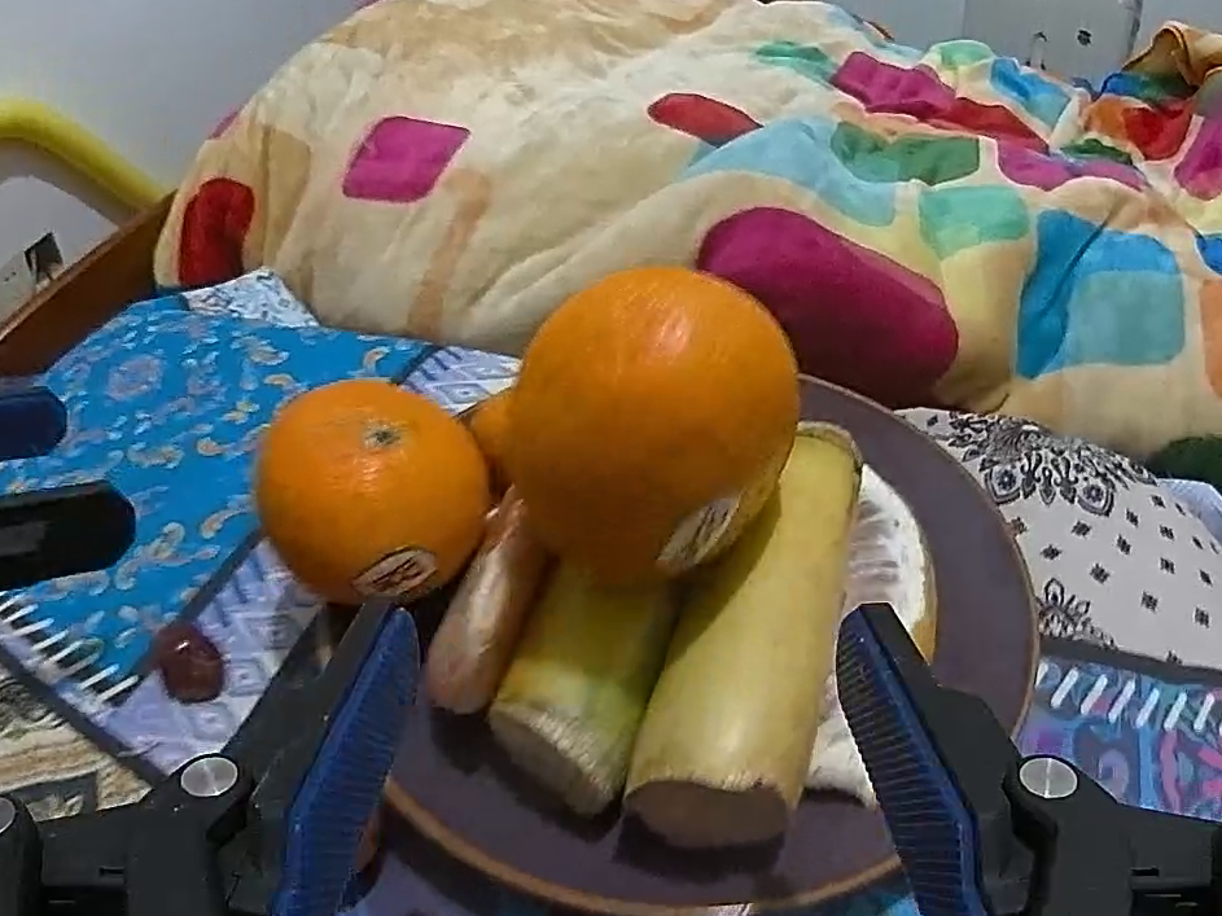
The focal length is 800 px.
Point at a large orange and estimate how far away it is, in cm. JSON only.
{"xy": [656, 391], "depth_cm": 14.9}
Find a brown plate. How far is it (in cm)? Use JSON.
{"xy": [454, 789], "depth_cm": 16.5}
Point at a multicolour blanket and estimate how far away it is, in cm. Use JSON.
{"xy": [1196, 268], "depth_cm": 43.8}
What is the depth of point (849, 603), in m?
0.189
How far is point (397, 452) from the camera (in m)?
0.189
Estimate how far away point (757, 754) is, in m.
0.139
